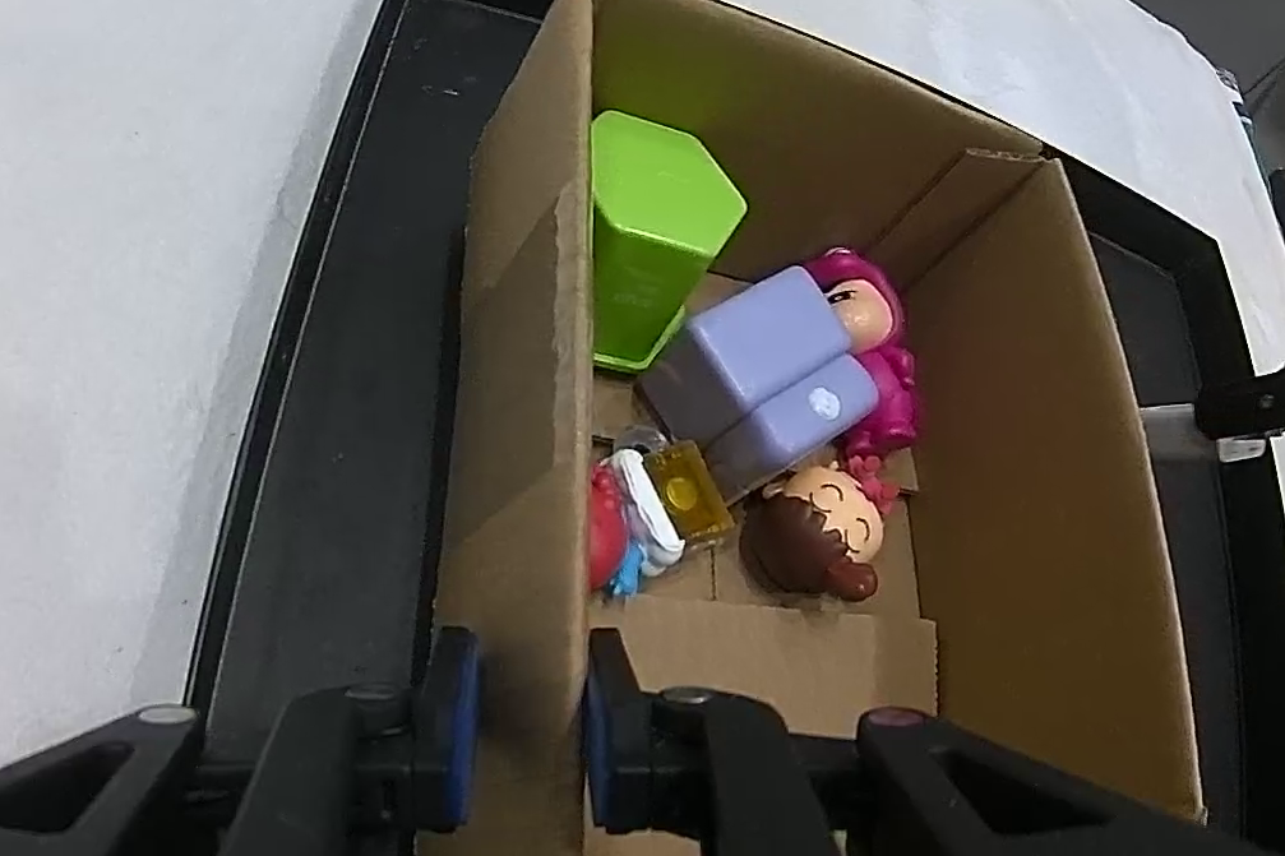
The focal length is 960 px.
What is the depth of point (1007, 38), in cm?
45.3
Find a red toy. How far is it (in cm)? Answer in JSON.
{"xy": [620, 532], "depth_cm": 21.4}
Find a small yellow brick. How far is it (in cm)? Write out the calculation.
Position in the image: (690, 500)
Opposite edges: (666, 447), (713, 542)
Span in the image = √((713 − 666)² + (542 − 447)²) = 106 px
Actual span ≈ 2.6 cm
Depth = focal length × actual span / span in the image = 960 × 2.6 / 106 = 23.5 cm
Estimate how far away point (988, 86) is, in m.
0.425
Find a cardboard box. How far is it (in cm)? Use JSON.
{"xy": [531, 392], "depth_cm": 16.8}
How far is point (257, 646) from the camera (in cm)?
21.9
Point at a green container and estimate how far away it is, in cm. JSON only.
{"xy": [652, 251], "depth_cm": 21.8}
